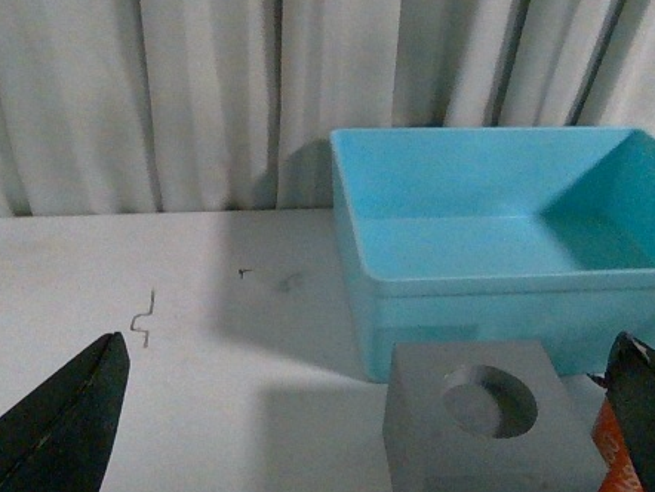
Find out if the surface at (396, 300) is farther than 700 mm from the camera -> No.
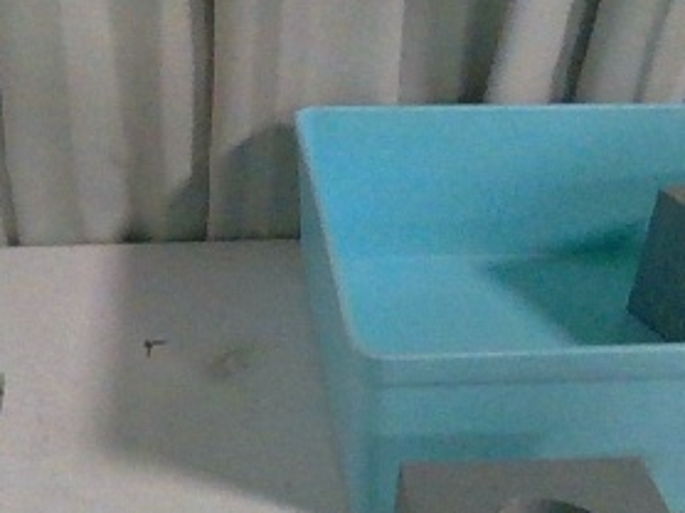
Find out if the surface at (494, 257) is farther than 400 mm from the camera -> Yes.
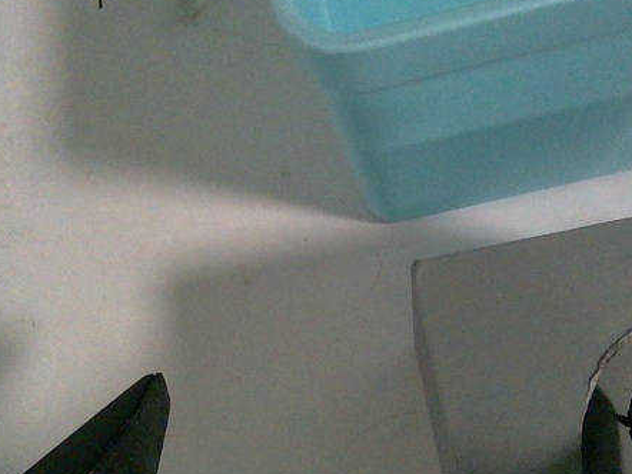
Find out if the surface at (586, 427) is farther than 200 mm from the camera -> No.
